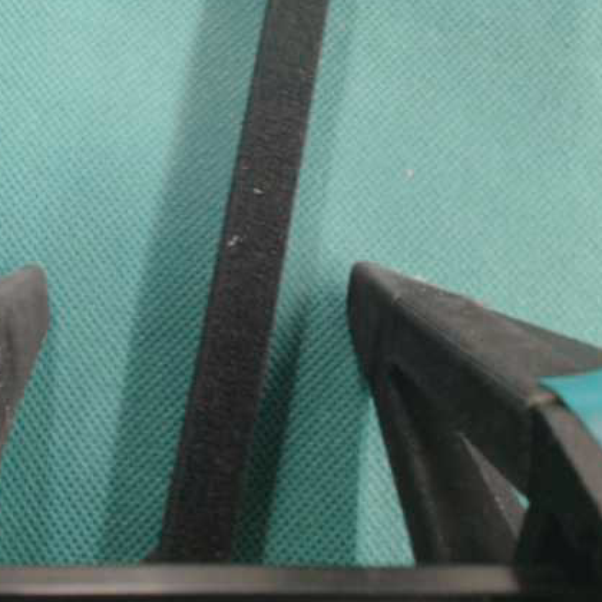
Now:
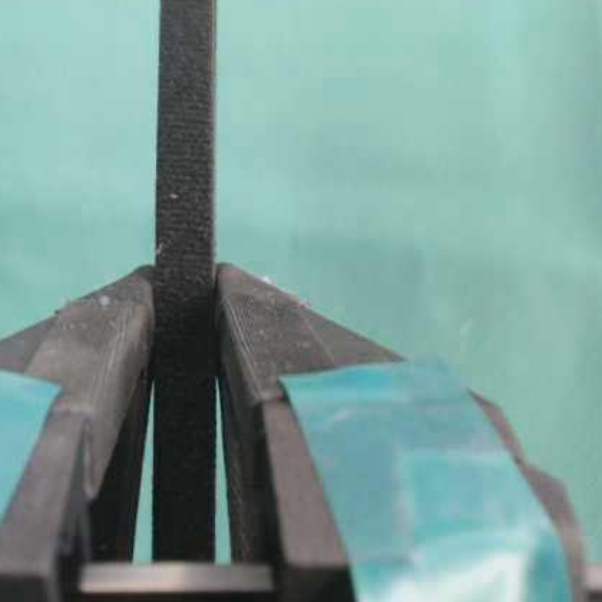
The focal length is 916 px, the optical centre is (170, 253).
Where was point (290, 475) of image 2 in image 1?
on the gripper
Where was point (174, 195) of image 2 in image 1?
moved
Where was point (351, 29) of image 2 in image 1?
out of view
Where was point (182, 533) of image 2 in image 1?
moved
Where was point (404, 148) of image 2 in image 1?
out of view
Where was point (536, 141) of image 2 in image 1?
out of view
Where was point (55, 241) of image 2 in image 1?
out of view
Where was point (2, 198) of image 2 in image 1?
out of view
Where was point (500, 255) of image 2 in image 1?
out of view
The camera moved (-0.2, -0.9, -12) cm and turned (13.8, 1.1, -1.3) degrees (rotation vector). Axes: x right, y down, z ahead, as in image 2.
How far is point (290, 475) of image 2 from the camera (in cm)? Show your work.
Match in image 1: it moves with the camera, so can't triangulate
Depth ≈ 7.2 cm
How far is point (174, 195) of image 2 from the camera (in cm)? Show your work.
Match in image 1: it moved, so can't triangulate
Depth ≈ 14.2 cm
